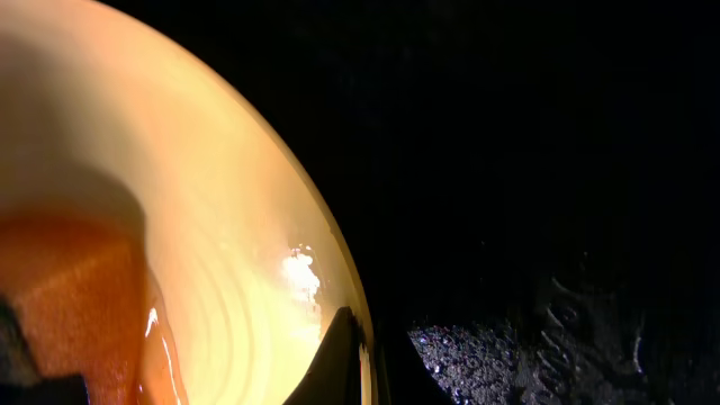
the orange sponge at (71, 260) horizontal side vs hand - left
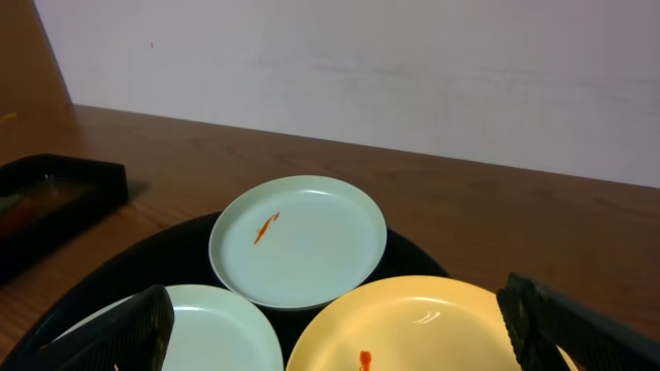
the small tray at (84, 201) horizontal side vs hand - left
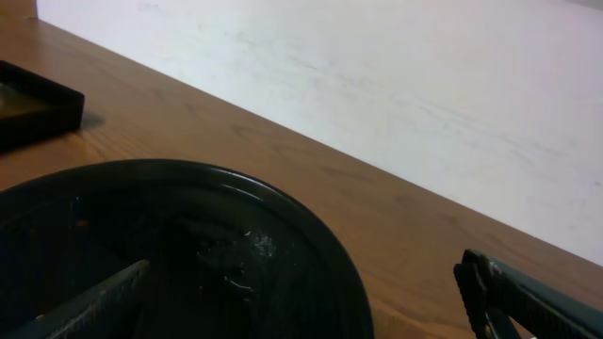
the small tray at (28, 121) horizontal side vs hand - left
